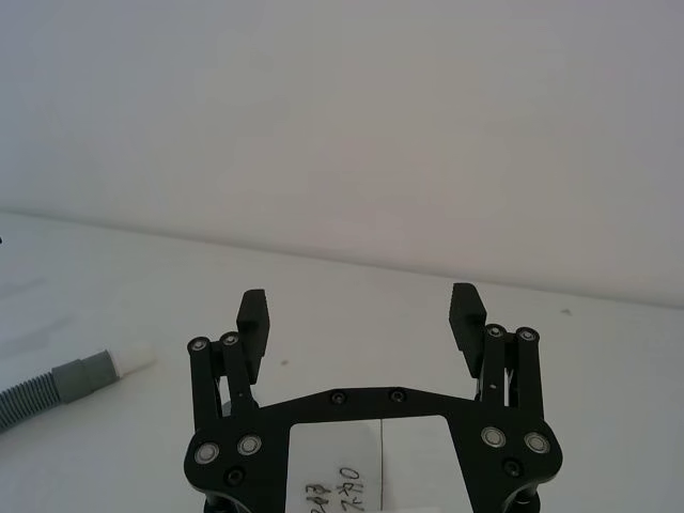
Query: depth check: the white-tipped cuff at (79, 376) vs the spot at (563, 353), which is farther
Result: spot at (563, 353)
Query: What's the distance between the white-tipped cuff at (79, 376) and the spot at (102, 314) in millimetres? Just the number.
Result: 118
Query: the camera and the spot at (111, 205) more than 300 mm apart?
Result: yes
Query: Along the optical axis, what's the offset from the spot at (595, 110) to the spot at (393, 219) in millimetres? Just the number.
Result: 121
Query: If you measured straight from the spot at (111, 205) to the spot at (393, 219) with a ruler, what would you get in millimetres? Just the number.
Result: 403
